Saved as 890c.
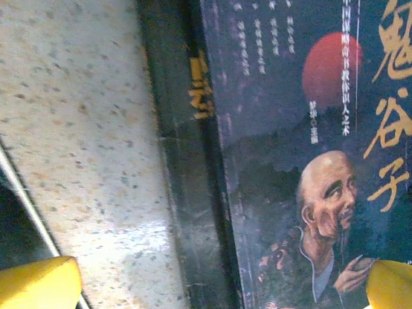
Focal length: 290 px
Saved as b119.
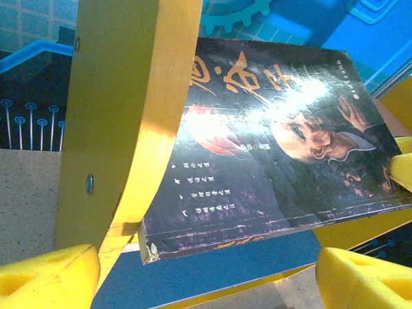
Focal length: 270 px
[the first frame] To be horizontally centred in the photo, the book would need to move left.
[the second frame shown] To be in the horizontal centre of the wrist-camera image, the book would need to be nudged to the left.
